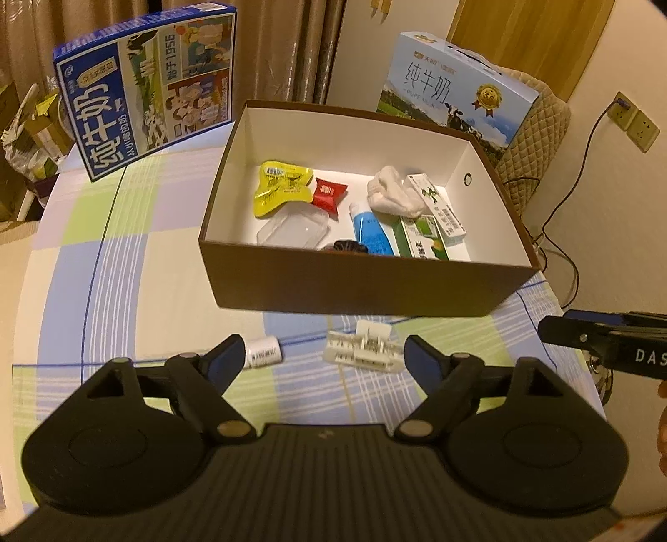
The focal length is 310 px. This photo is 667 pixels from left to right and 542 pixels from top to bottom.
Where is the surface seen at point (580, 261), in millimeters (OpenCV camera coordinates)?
(779, -11, 715)

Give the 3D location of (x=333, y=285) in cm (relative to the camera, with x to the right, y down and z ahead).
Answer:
(0.7, 1.9, 28.7)

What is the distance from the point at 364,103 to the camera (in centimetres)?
102.6

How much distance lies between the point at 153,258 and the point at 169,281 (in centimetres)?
4.2

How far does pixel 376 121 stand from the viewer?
398mm

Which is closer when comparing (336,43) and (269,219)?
(269,219)

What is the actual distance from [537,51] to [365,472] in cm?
90.3

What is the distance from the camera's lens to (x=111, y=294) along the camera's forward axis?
30.6 centimetres

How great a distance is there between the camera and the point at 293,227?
40.2 cm

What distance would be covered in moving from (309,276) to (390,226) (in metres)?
0.201

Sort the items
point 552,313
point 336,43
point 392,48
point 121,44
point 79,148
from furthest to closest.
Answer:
point 336,43, point 392,48, point 552,313, point 79,148, point 121,44

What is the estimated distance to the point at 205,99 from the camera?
439 millimetres

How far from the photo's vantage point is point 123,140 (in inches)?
15.05

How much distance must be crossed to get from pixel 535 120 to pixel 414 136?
0.540m

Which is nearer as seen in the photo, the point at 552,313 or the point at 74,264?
the point at 74,264

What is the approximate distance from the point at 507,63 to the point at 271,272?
29.40 inches

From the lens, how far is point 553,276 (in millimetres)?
832

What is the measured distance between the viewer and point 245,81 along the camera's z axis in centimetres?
128.1

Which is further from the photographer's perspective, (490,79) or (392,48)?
(392,48)

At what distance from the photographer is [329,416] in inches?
11.16

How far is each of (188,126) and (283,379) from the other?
17.08 inches

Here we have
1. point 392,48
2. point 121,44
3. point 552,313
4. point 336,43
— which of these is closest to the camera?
point 121,44

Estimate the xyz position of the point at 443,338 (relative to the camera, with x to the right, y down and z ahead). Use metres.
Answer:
(0.144, 0.089, 0.352)
